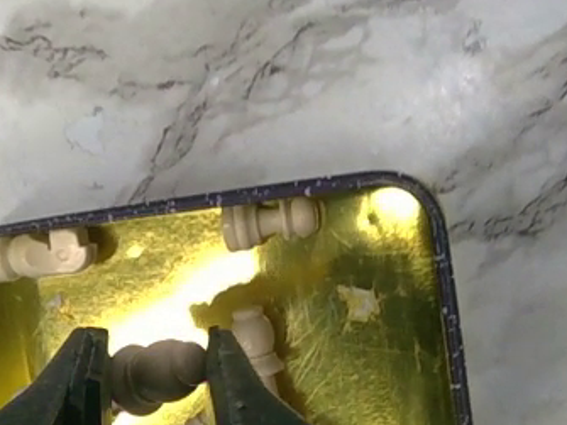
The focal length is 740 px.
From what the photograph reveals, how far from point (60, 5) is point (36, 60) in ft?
0.07

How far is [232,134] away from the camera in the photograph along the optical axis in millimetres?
237

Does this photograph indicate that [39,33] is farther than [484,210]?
Yes

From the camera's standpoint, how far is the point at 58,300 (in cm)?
24.8

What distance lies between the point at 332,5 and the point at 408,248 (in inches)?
2.99

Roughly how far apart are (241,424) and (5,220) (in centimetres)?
19.0

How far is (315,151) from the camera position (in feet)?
0.76

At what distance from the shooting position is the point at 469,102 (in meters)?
0.22

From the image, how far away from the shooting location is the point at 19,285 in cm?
25.1

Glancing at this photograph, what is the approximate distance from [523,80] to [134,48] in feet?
0.39

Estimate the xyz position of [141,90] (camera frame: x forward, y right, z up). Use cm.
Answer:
(24.2, -4.8, 4.0)

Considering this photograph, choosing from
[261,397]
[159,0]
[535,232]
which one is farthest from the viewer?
[159,0]

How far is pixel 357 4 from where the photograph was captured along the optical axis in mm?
227

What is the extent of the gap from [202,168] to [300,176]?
0.03m

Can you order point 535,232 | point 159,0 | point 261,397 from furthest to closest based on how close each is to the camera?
point 159,0 → point 535,232 → point 261,397

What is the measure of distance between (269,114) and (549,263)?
0.09 m

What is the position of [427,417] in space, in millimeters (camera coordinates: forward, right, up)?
(223, 42, -61)

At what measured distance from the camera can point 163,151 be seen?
242 millimetres

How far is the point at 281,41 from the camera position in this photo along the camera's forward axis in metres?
0.23

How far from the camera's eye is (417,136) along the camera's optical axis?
0.23 m

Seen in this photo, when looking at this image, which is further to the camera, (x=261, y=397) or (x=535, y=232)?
(x=535, y=232)

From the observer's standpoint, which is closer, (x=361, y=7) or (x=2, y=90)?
(x=361, y=7)

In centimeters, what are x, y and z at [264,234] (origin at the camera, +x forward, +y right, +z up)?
(22.0, -0.6, -0.7)
